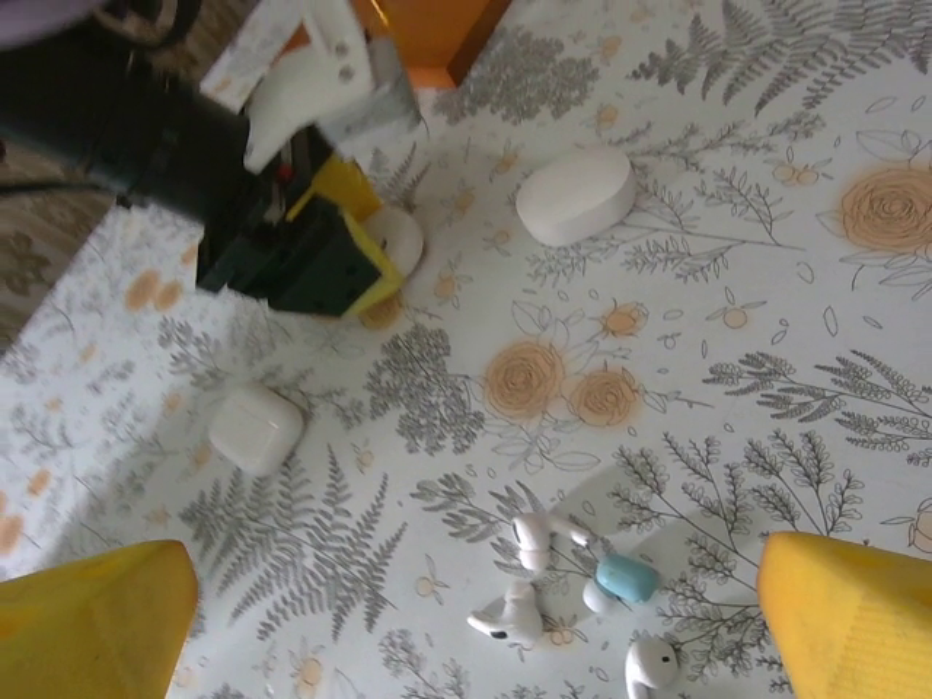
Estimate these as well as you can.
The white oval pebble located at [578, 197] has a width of 5.7 centimeters.
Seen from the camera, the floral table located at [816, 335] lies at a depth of 22.5 centimeters.
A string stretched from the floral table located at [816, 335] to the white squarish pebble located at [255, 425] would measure 27.6 centimeters.
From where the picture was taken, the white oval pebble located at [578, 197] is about 27.5 centimeters away.
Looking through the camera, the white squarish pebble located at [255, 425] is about 31.4 centimeters away.
